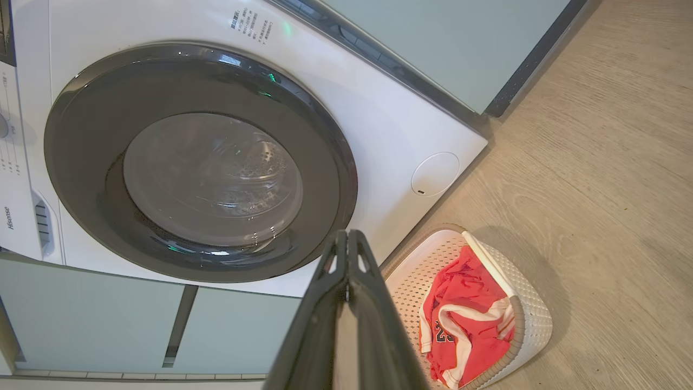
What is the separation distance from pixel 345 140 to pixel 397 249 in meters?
0.406

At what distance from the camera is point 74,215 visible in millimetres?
419

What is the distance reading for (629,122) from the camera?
385mm

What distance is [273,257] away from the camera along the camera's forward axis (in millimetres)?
595

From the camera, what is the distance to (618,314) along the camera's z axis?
1.100 feet

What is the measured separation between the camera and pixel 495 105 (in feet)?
1.728

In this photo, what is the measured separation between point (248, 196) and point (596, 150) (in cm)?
61.8

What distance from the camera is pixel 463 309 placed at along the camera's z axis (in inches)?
16.69

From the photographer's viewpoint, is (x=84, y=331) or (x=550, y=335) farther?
(x=84, y=331)

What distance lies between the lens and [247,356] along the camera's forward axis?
0.945 meters

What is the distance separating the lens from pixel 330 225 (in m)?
0.549

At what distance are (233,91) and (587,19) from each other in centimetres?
65.7

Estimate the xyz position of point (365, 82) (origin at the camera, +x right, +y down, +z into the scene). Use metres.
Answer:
(0.033, -0.179, 0.428)

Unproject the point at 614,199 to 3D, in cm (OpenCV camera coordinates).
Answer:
(40.0, 0.9, 37.8)

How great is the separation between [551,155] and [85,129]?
2.449 ft

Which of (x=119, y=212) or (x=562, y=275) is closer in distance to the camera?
(x=562, y=275)

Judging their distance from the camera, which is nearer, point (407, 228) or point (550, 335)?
point (550, 335)
